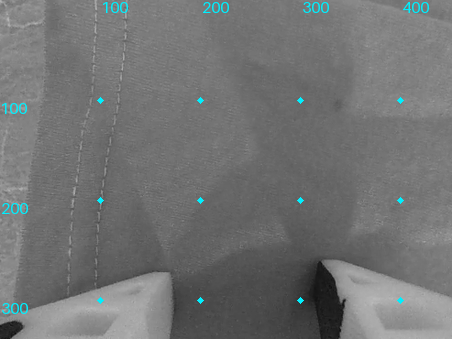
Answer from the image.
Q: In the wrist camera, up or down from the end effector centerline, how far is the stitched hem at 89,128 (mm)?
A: 37 up
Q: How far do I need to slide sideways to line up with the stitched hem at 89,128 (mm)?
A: 39 to the left
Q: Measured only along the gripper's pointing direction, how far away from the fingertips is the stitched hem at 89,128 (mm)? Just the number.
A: 13
